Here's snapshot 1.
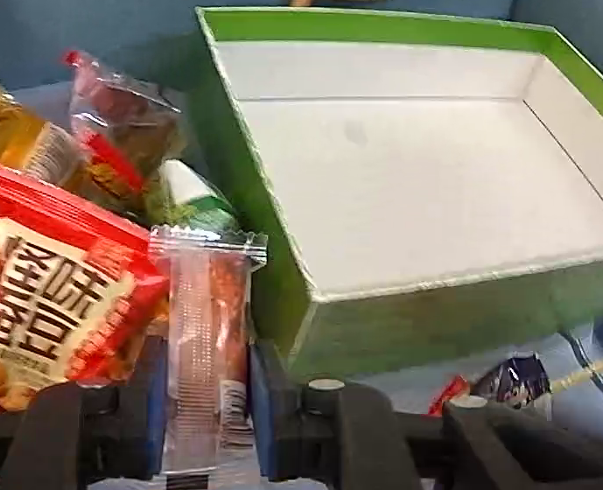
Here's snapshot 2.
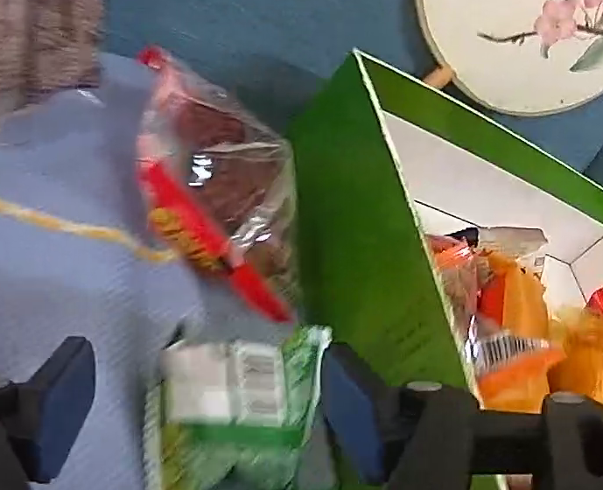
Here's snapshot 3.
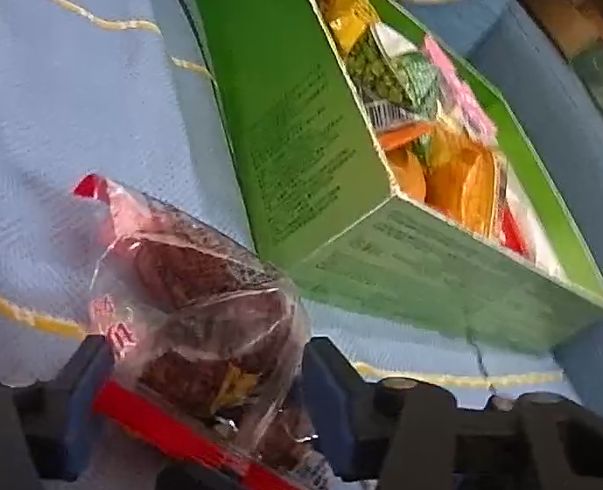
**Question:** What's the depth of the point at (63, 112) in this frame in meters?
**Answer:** about 0.211 m

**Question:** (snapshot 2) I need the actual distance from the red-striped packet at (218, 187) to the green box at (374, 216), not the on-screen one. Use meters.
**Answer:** about 0.062 m

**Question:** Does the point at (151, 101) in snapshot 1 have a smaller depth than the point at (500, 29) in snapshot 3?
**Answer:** yes

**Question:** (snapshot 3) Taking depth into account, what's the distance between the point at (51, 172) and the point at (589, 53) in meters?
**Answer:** about 0.624 m

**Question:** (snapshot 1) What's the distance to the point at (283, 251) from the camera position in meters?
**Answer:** about 0.250 m

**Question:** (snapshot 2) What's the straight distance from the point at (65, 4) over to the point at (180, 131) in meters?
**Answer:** about 0.060 m

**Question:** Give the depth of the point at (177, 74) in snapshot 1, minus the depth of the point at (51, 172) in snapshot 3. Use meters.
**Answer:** 0.218 m

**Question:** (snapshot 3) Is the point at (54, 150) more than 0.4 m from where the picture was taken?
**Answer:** no

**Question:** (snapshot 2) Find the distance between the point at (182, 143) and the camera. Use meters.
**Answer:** about 0.222 m

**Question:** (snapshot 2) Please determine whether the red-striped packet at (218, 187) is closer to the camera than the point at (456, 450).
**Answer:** no

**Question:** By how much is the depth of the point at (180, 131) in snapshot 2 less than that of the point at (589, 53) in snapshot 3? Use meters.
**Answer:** 0.415 m

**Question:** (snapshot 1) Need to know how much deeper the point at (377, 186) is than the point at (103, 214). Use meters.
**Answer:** about 0.157 m

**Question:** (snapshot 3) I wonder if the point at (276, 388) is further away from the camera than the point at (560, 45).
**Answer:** no

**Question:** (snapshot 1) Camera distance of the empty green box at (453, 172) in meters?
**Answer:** about 0.405 m

